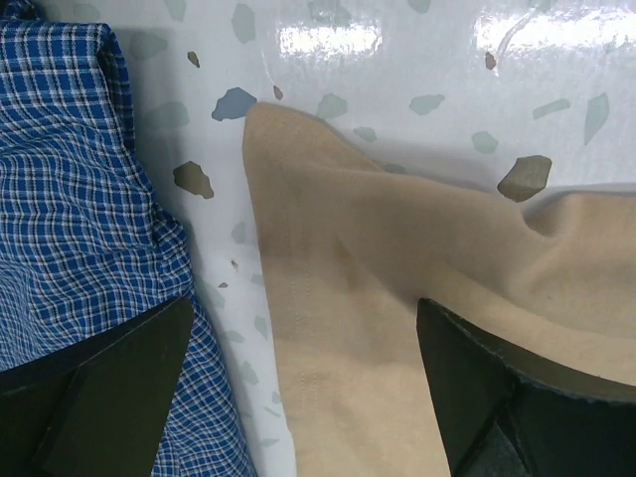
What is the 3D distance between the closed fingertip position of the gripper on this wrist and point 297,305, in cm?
3.4

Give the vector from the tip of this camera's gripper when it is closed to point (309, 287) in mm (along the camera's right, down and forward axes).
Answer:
(1, -4, 27)

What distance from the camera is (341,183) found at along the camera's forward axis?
0.481 ft

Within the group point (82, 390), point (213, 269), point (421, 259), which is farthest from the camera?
point (213, 269)

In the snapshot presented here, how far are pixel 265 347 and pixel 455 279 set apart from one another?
0.339 feet

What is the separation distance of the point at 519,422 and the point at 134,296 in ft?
0.572

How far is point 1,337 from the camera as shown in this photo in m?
0.220

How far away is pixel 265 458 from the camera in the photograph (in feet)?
0.803

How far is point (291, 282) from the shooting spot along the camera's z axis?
0.177m

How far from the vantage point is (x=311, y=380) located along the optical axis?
20.2cm

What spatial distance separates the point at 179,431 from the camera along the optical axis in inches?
8.13

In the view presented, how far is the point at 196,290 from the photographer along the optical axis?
194mm

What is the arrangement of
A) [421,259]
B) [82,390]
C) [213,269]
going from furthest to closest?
[213,269] > [421,259] > [82,390]

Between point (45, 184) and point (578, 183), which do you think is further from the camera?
point (45, 184)

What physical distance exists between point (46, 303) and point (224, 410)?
0.332 feet

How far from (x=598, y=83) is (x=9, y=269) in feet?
0.812

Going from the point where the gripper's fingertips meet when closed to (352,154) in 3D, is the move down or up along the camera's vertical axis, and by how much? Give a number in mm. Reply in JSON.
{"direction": "up", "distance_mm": 57}

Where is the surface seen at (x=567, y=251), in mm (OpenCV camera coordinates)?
(86, 4, 136)

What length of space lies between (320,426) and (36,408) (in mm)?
175

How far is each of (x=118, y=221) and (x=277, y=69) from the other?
0.086 metres

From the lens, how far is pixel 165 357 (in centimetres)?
12.2

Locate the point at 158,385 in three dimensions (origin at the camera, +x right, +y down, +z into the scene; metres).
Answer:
(-0.050, 0.044, 0.117)

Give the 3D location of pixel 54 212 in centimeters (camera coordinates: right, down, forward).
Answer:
(-11.2, -1.2, 15.8)

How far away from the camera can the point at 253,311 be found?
0.192 meters

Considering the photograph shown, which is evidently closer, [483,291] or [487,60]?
[487,60]

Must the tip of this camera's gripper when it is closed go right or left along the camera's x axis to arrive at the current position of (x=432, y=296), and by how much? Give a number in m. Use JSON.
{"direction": "right", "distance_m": 0.053}
